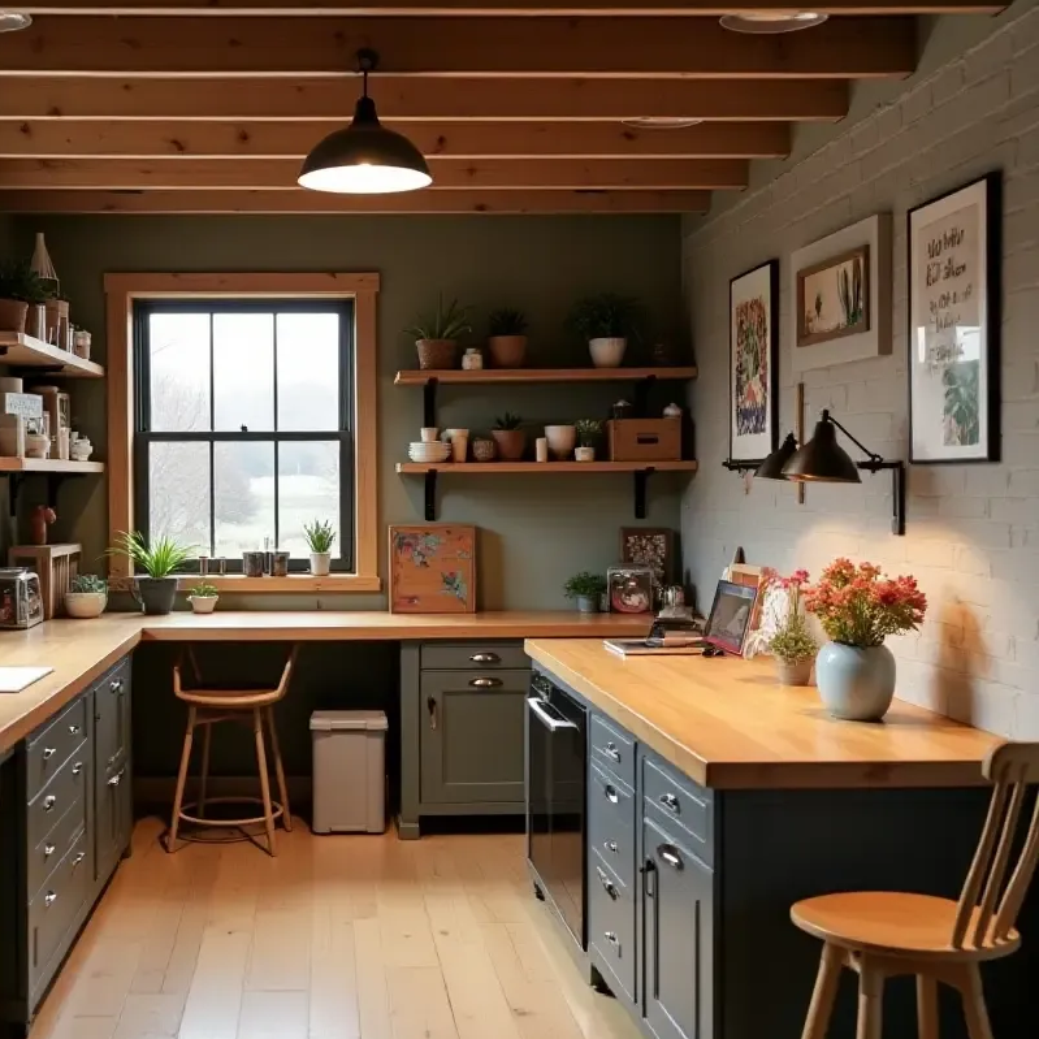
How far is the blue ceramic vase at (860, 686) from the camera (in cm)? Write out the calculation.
Endpoints: (815, 681), (895, 681)
Actual size: about 18.8 cm
Apparent size = 895 - 815 = 80 px
Focal length: about 1350 px
Depth = focal length * actual size / apparent size = 1350 * 18.8 / 80 = 317.2 cm
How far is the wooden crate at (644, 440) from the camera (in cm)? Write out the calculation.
Endpoints: (608, 441), (682, 439)
Actual size: about 30.8 cm
Apparent size = sqrt((682 - 608)^2 + (441 - 439)^2) = 74 px
Depth = focal length * actual size / apparent size = 1350 * 30.8 / 74 = 561.9 cm
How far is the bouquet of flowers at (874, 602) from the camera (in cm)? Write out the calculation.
Endpoints: (806, 602), (927, 602)
Actual size: about 28.7 cm
Apparent size = 927 - 806 = 121 px
Depth = focal length * actual size / apparent size = 1350 * 28.7 / 121 = 320.2 cm
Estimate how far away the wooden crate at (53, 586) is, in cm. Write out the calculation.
Endpoints: (46, 544), (46, 619)
Actual size: about 30.5 cm
Apparent size = 619 - 544 = 75 px
Depth = focal length * actual size / apparent size = 1350 * 30.5 / 75 = 549.0 cm
